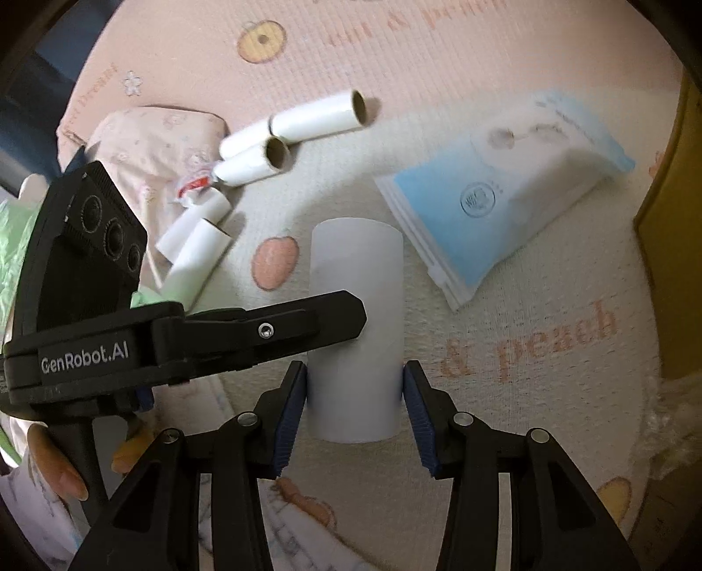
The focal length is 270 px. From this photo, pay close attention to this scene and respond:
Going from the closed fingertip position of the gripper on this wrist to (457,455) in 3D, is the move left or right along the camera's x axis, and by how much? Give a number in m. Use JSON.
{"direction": "right", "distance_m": 0.030}

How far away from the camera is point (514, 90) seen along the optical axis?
16.0 centimetres

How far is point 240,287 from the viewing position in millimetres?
235

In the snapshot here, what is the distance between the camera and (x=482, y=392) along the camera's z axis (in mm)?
120

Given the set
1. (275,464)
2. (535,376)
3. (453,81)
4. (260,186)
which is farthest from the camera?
(260,186)

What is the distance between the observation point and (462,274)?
0.136 meters

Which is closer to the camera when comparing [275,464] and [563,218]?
[275,464]

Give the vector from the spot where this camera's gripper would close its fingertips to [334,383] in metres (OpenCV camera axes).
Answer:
(-0.007, 0.000, -0.021)

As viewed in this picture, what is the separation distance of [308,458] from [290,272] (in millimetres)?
138

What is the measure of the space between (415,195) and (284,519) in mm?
231

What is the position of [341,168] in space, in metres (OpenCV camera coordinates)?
(-0.008, -0.113, 0.226)

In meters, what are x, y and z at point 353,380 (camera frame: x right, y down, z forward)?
(0.001, 0.035, 0.106)

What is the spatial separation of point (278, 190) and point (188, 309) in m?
0.164

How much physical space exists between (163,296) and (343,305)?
0.817 feet

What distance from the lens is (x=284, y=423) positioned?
3.11 inches

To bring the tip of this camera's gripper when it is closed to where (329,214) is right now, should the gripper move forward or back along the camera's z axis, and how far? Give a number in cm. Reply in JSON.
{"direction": "forward", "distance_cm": 8.3}

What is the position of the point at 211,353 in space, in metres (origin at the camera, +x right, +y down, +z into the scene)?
(-0.040, 0.017, 0.070)

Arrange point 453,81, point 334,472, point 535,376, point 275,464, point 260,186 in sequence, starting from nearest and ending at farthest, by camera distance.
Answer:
point 275,464, point 535,376, point 334,472, point 453,81, point 260,186

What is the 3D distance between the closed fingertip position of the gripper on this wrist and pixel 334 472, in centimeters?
7.5

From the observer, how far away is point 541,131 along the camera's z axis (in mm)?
105

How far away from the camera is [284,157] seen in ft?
0.863

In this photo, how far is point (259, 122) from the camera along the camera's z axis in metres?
0.253

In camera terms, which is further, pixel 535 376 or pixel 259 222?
pixel 259 222

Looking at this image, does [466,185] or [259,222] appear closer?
[466,185]

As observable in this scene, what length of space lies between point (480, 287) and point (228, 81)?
0.379m

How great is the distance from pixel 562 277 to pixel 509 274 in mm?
32

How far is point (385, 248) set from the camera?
0.381 ft
